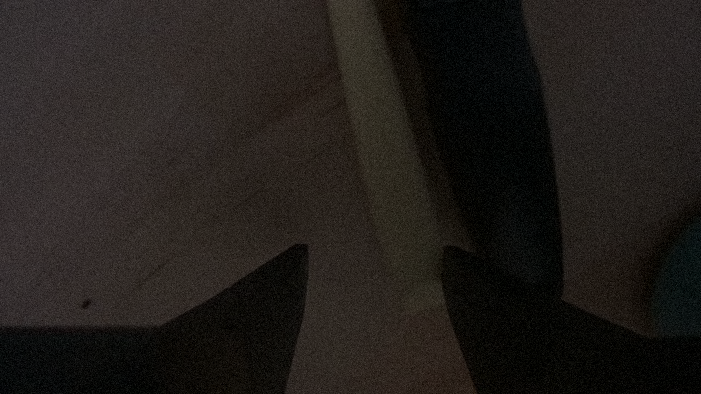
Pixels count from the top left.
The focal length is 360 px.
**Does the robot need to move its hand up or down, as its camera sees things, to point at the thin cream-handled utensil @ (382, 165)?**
Up.

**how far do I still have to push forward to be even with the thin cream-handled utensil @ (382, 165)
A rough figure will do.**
5 millimetres.

